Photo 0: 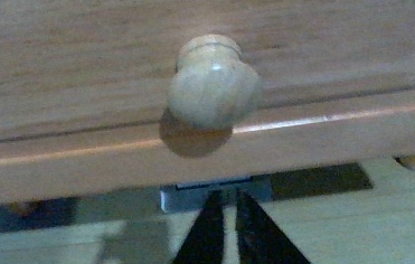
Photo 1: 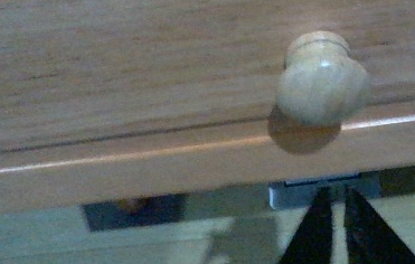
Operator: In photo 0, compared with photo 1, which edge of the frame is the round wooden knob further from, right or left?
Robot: right
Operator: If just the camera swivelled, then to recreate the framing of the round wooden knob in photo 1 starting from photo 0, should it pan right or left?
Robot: left
